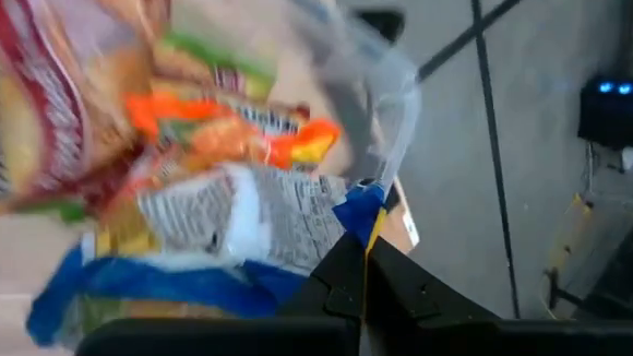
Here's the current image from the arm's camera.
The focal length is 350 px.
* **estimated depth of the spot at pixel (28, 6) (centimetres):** 13.7
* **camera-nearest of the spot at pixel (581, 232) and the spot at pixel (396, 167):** spot at pixel (396, 167)
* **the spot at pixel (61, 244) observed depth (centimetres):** 26.4
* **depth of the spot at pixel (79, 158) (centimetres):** 16.8
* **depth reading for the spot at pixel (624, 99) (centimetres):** 257.3
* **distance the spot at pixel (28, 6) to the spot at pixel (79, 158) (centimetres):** 6.4
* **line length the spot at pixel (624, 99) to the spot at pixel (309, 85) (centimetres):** 324.9
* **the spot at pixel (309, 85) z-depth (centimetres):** 34.2
